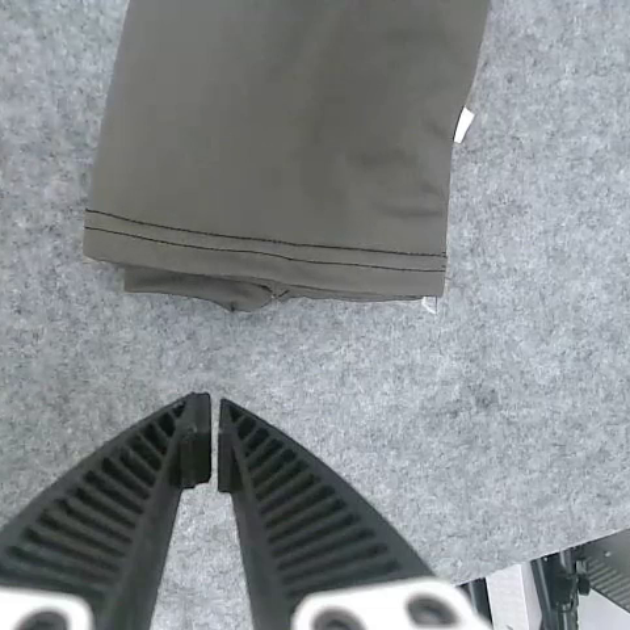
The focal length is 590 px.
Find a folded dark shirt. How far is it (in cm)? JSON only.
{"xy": [280, 131], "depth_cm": 25.3}
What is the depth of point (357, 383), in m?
0.301
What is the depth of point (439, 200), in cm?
25.7
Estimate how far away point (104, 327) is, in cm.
26.9
